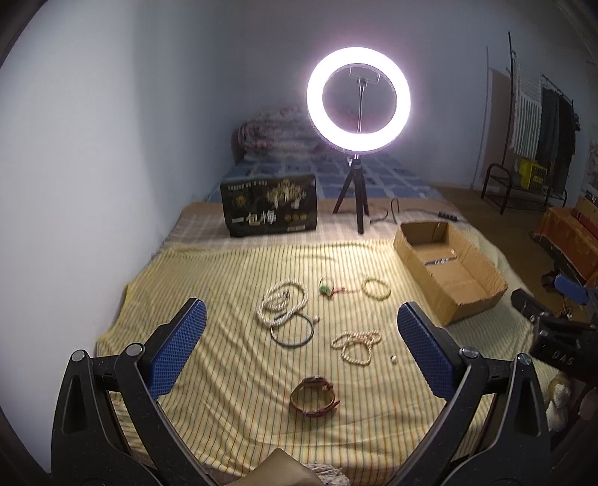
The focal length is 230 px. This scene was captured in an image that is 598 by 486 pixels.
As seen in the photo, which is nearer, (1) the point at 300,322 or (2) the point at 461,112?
(1) the point at 300,322

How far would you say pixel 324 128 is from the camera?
499 millimetres

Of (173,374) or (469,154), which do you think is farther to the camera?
(469,154)

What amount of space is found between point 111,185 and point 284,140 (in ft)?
3.360

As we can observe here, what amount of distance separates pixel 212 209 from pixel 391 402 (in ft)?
2.325

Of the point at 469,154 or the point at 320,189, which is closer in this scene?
the point at 320,189

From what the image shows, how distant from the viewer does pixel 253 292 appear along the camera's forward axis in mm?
424

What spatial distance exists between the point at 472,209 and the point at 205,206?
1.883 meters

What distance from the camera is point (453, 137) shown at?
161.7 cm

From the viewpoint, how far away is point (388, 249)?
0.529 meters

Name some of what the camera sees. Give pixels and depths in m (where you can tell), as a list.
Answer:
- tripod [357, 181]: 0.579 m
- red cord [326, 289]
- tiny bead [393, 359]: 0.294 m
- dark bangle [292, 330]
- yellow striped cloth [224, 284]: 0.435 m
- bead bracelet [376, 289]

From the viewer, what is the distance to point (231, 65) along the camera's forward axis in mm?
1029

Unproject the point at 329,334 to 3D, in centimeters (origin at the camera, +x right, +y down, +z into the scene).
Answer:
(4.7, 15.9, 34.6)

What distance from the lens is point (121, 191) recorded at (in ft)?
1.276

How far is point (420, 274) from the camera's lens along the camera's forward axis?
1.314 feet

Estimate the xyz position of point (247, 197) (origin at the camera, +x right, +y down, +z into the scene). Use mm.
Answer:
(-127, -95, 551)

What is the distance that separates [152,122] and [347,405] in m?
0.740

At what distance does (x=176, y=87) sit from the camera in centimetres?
54.7
